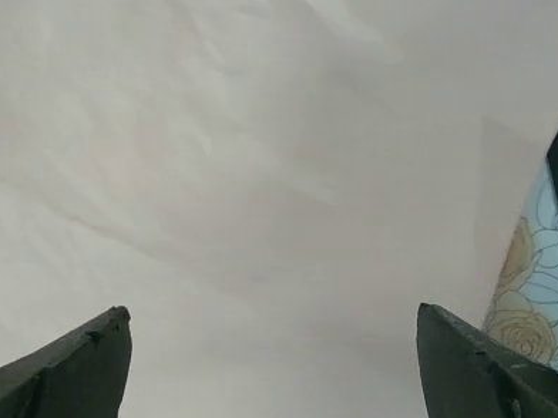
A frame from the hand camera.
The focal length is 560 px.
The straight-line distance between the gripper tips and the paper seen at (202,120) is 15 centimetres.
